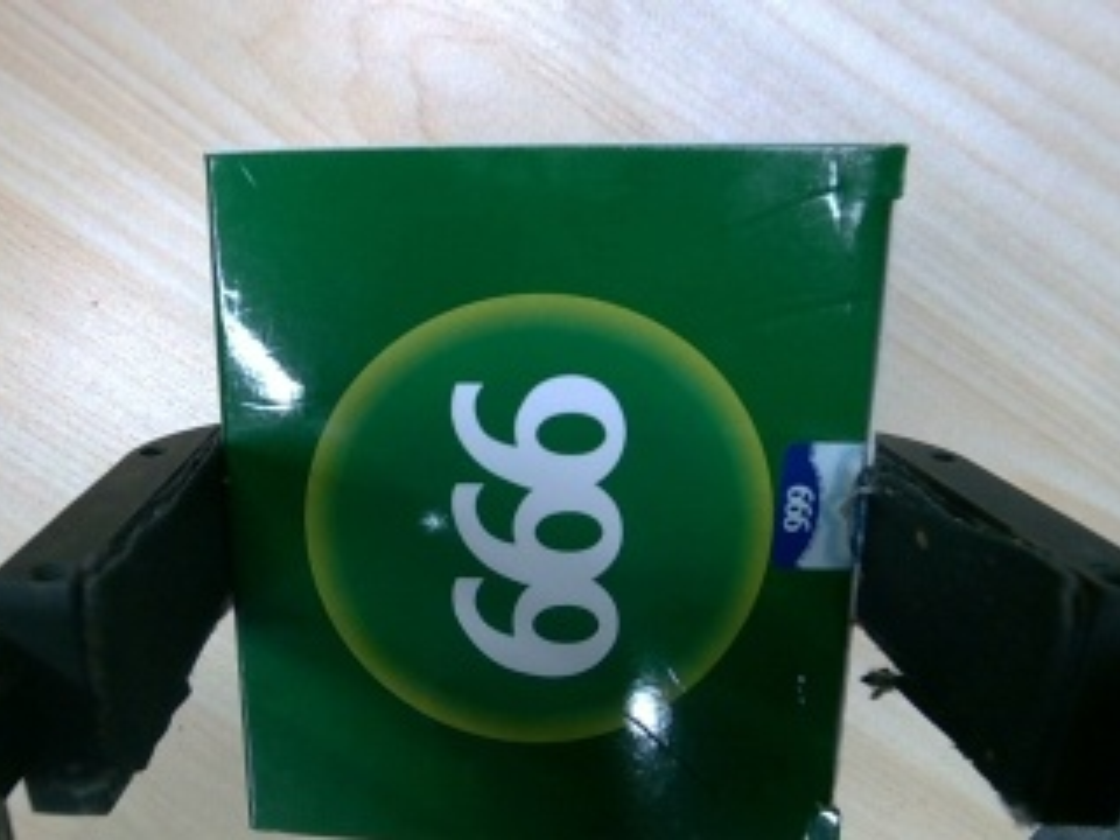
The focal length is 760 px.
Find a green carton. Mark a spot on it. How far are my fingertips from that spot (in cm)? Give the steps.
Where the fingertips would meet: pixel (524, 463), depth ≈ 11.2 cm
Green carton: pixel (551, 334), depth ≈ 8.0 cm
Forward = object depth − fingertip depth = 8.0 − 11.2 = -3.2 cm
Right of the fingertips ≈ 0.0 cm
Down from the fingertips ≈ -1.5 cm
Total distance = √(forward² + right² + down²) = √((-3.2)² + 0.0² + (-1.5)²) = 3.5 cm
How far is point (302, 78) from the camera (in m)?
0.15
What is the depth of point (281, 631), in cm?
8.9
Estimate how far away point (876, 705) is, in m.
0.17
